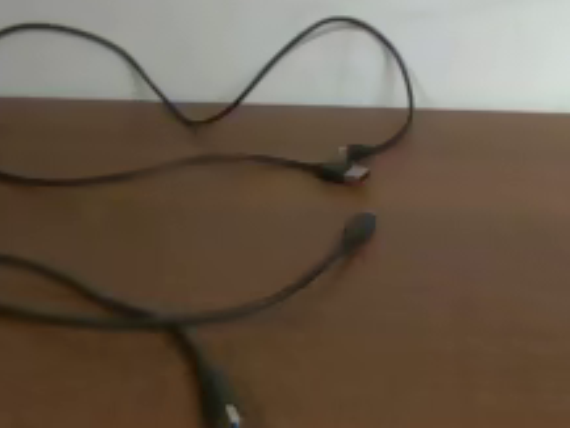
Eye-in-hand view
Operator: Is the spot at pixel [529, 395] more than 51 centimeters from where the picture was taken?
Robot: No
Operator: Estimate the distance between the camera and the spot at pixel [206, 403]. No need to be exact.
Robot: 36 centimeters
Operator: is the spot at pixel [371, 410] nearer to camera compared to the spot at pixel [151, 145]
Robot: Yes
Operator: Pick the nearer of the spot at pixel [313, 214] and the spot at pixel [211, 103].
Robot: The spot at pixel [313, 214]
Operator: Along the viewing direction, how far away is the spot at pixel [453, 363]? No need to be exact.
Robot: 37 centimeters
